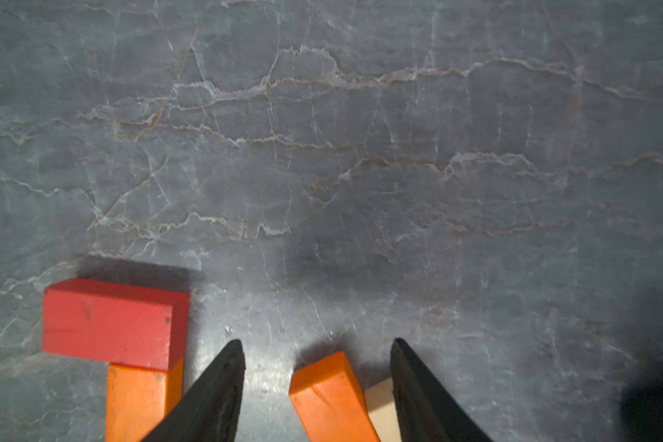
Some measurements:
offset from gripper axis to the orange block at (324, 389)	Right 0.1 in, down 1.2 in.
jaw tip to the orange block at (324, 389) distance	1.2 in.
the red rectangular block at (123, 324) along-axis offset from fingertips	0.8 in.
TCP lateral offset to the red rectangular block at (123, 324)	Left 3.6 in.
